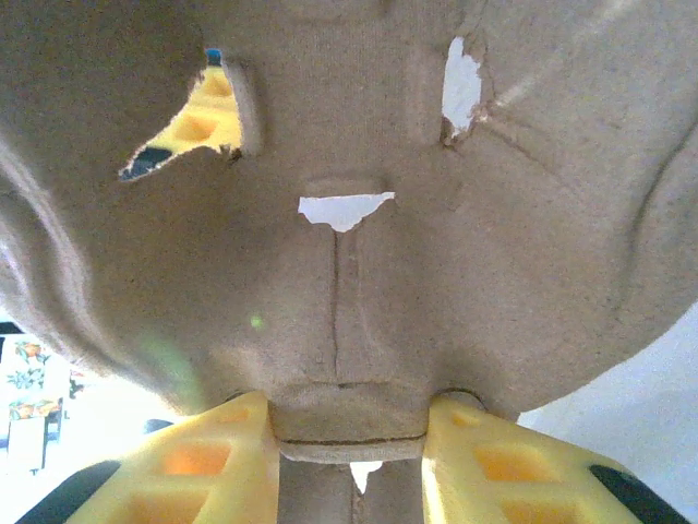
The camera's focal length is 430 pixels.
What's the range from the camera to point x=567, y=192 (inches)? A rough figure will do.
3 in
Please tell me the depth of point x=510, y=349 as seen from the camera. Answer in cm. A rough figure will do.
8 cm
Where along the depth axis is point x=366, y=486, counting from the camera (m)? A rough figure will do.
0.09 m
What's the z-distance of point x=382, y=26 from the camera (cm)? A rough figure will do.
7 cm
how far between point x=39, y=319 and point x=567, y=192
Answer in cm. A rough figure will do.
9 cm
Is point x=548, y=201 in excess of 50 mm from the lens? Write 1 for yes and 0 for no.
1
